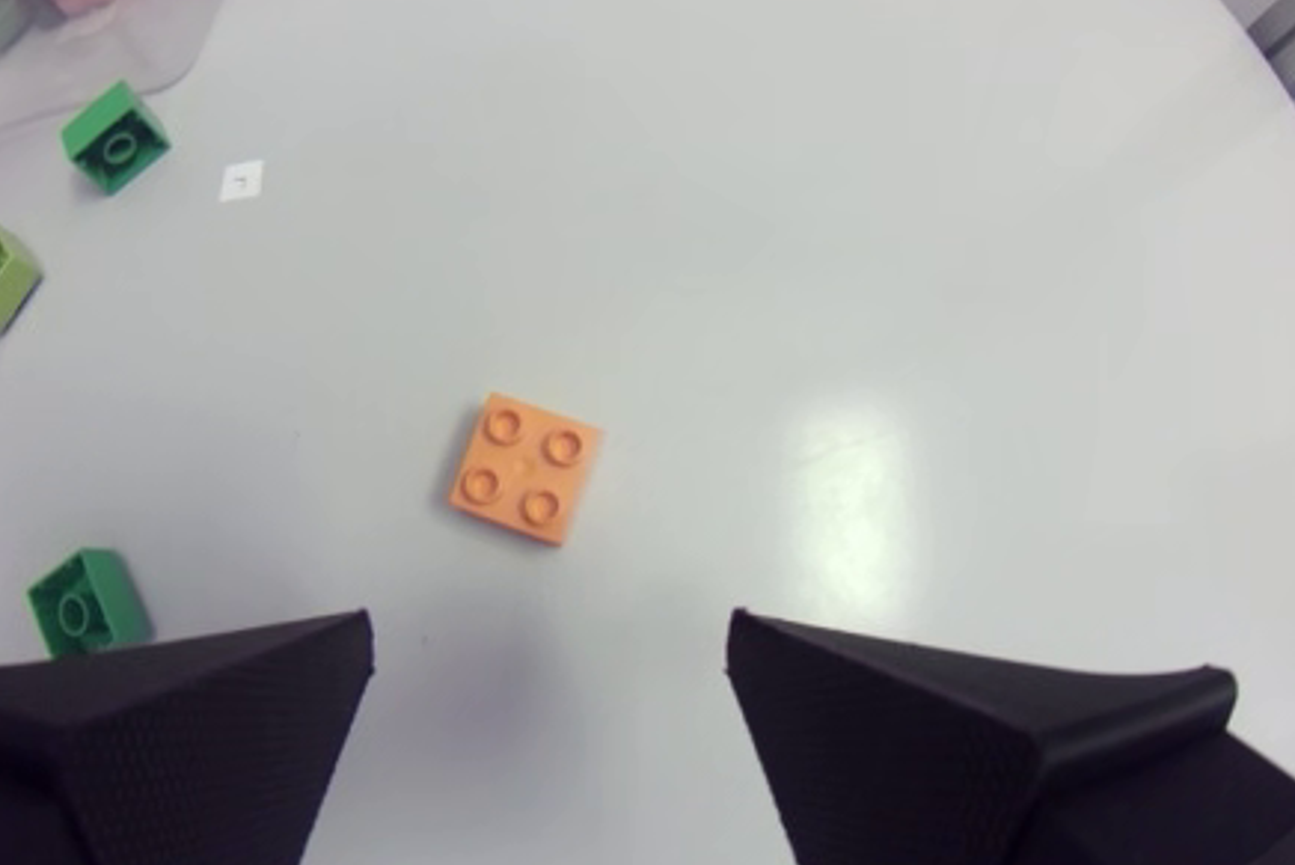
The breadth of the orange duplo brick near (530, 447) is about 31 millimeters.
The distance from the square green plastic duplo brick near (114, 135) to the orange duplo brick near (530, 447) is 194 millimeters.
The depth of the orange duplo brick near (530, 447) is 171 millimeters.
